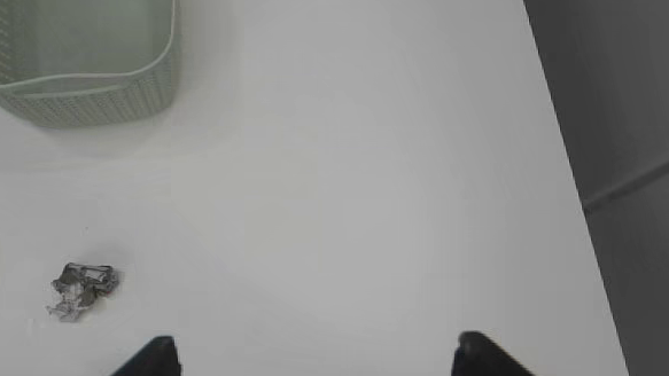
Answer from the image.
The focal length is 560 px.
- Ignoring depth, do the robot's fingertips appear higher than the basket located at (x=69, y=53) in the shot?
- No.
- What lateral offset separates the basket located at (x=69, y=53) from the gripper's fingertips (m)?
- Left 0.197m.
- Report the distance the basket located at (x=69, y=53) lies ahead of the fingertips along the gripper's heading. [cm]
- 39.9cm.
